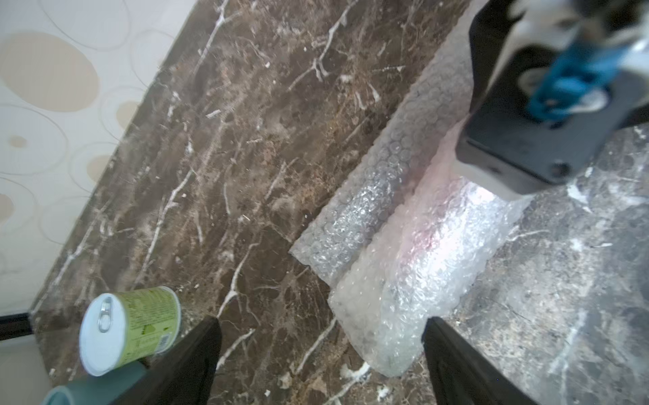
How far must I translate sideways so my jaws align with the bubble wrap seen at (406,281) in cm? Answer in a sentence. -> Lining my fingers up with the bubble wrap seen at (406,281) takes a sideways move of 5.4 cm to the right.
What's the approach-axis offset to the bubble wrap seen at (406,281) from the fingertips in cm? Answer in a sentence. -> In the gripper's forward direction, the gap from the tips to the bubble wrap seen at (406,281) measures 4.6 cm.
